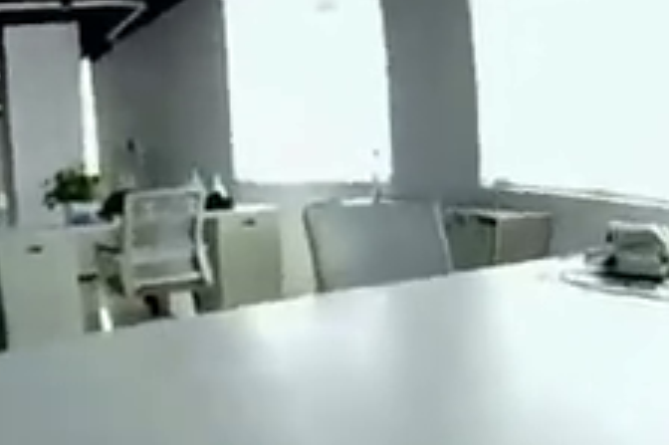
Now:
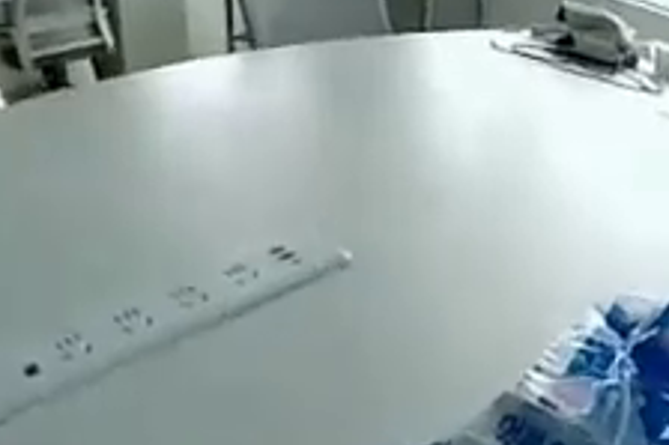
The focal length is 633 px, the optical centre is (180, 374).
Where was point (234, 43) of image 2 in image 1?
[317, 284]
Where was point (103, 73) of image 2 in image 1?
[201, 306]
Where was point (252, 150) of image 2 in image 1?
[277, 387]
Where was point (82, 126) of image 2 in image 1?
[144, 359]
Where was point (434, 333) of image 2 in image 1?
out of view
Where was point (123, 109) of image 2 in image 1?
[183, 346]
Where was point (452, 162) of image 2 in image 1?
[452, 393]
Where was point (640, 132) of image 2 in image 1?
[659, 344]
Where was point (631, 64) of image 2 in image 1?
out of view
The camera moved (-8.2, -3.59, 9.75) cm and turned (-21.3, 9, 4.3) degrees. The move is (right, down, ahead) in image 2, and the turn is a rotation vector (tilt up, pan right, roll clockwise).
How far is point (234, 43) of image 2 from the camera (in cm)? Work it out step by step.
In image 1: (317, 284)
Lens distortion: too large to triangulate
Depth by eye ~ 309.6 cm
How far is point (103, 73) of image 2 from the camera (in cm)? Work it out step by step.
In image 1: (201, 306)
Lens distortion: too large to triangulate
Depth by eye ~ 318.0 cm
